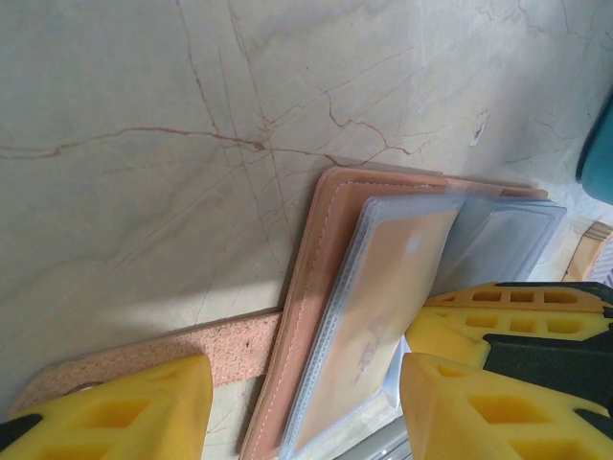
Operator: Distance, the point at <56, 317> to the tan credit card near <383, 287>? Measure in cm.
Robot: Approx. 8.6 cm
Operator: Can you tell how far the tan credit card near <383, 287> is from the camera? Measure in cm.
Robot: Approx. 11.7 cm
Operator: closest to cam between the point at <464, 170> and the point at <209, 177>?
Robot: The point at <209, 177>
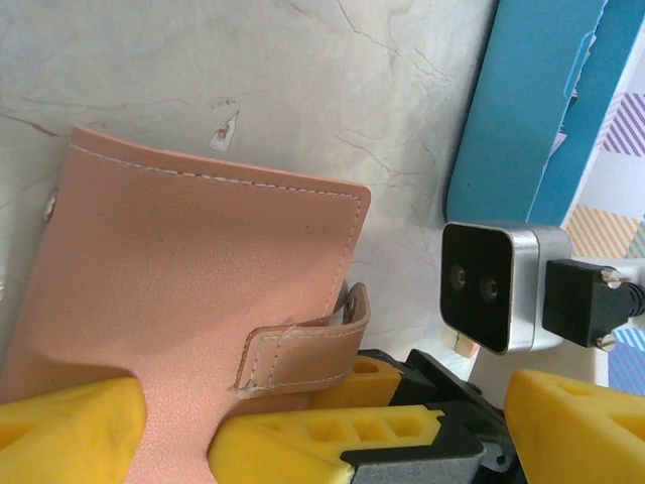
Operator: Distance, the point at <623, 388> to the card holder near <191, 272>? Measure in cm.
Robot: Approx. 70.9 cm
Operator: Can you tell how far the card holder near <191, 272> is from the camera? Measure in cm.
Robot: Approx. 8.6 cm
Operator: closest to cam between the point at <428, 226> and the point at <432, 104>?
Robot: The point at <432, 104>
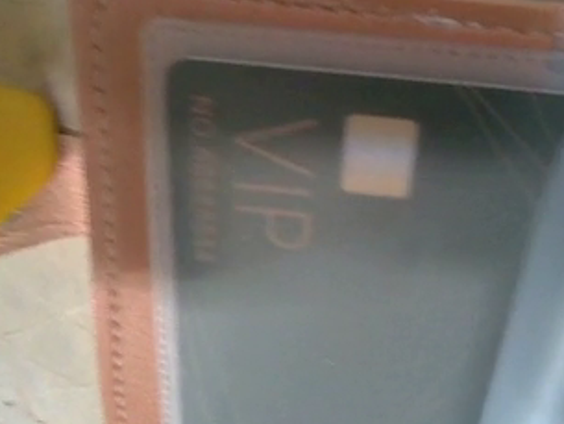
Operator: Distance, the point at <490, 121> to the card holder near <121, 300>? Measure in cm.
Robot: Approx. 6.1 cm
Operator: Can you tell how far the card holder near <121, 300> is from the camera? Measure in cm.
Robot: Approx. 11.2 cm
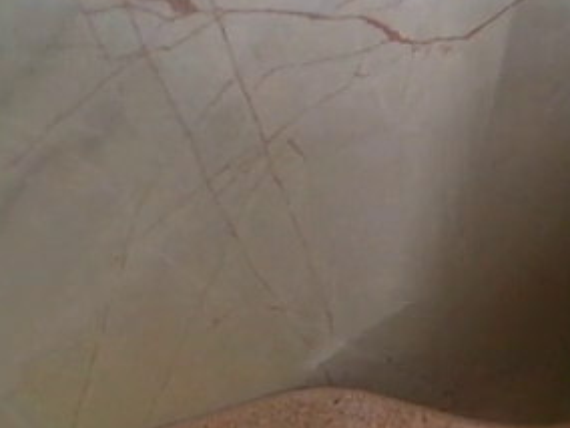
Operator: Distance, the point at <494, 187> to the point at <552, 412>? Measure in cm.
Robot: Approx. 5.2 cm
Operator: Can you tell how far the point at <221, 47> is from the camera? Measure in cm.
Robot: Approx. 6.8 cm
